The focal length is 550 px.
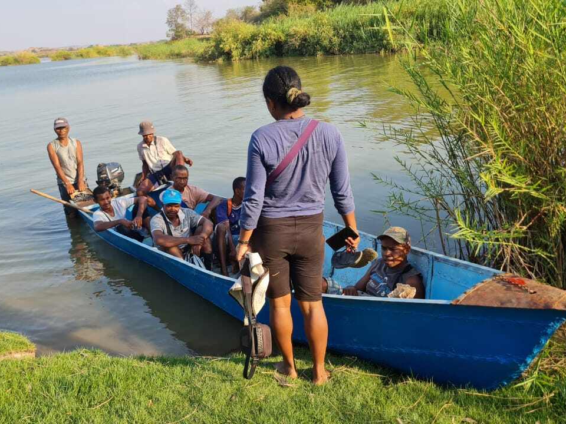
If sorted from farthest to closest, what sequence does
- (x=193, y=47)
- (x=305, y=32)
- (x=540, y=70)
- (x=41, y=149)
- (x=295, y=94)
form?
(x=193, y=47) → (x=305, y=32) → (x=41, y=149) → (x=540, y=70) → (x=295, y=94)

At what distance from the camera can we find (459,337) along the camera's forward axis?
3.65 metres

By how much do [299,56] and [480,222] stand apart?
3048 centimetres

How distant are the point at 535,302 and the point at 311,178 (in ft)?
4.69

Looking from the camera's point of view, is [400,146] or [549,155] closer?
[549,155]

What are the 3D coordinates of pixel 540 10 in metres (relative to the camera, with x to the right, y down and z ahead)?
(1.69, -1.32, 3.73)

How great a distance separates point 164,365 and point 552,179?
317cm

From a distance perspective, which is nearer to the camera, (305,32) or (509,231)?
(509,231)

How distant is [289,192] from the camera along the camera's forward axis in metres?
3.31

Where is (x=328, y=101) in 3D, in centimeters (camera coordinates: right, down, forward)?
(136, -336, 1694)

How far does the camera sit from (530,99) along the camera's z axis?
3.92m

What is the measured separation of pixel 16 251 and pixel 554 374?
779 cm

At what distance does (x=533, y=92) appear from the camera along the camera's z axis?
3.82 m

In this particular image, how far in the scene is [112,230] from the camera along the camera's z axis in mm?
7623

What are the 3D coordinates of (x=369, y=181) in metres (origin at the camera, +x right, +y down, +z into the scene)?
(1.51, -0.53, 9.79)

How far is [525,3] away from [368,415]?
297 centimetres

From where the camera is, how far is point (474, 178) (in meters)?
4.78

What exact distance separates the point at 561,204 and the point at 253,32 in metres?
35.8

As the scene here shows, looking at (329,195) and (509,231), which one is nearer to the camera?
(509,231)

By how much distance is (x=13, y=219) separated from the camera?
10103 mm

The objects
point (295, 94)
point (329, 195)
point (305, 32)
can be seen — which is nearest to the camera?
point (295, 94)

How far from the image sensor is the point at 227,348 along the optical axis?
543 centimetres

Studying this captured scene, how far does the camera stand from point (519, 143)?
160 inches
